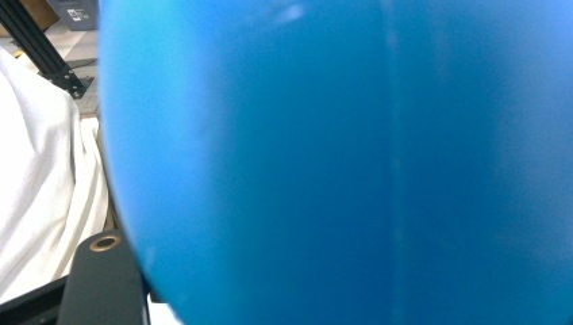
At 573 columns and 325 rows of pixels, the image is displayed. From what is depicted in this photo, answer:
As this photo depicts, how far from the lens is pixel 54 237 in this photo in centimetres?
26.0

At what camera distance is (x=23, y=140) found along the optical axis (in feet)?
0.830

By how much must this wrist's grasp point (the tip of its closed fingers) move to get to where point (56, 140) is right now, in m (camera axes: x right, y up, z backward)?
(-0.240, 0.029, -0.181)

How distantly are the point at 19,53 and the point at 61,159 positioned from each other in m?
1.716

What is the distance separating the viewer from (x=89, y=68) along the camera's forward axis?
4.736ft

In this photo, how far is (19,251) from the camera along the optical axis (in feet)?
0.775

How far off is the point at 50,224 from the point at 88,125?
0.151m

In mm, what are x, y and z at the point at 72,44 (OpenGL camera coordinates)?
(-1197, 661, -1633)

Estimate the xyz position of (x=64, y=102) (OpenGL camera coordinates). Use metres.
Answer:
(-0.260, 0.070, -0.342)

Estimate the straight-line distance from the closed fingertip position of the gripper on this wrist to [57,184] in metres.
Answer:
0.281

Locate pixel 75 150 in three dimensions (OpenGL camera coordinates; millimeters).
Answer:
(-230, 12, -318)

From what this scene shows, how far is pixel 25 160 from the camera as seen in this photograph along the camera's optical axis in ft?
0.824

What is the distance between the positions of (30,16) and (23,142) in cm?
141.5

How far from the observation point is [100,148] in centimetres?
35.3

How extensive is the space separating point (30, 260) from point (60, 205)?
5.1 centimetres

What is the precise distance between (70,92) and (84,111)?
0.589ft

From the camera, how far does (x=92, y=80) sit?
1.378m

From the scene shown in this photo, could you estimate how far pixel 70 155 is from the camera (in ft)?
1.027

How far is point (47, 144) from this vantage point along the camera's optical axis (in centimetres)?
28.1

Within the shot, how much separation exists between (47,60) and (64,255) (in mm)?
1461
